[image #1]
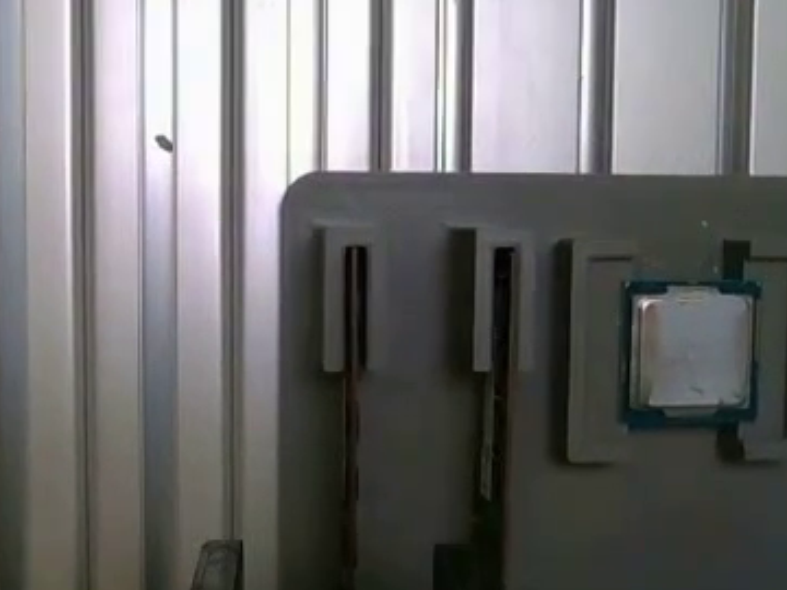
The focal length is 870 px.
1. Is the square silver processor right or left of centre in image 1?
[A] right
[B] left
A
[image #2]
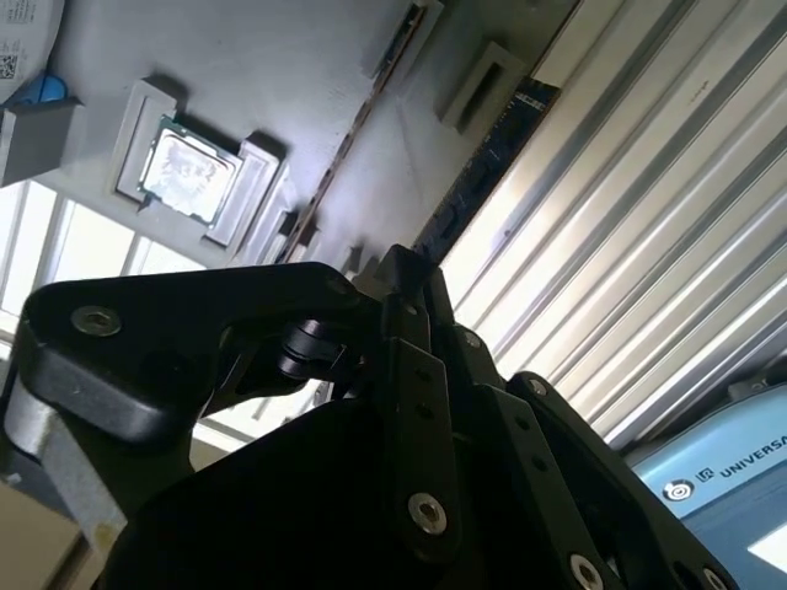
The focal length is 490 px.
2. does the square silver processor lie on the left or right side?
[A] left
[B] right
A
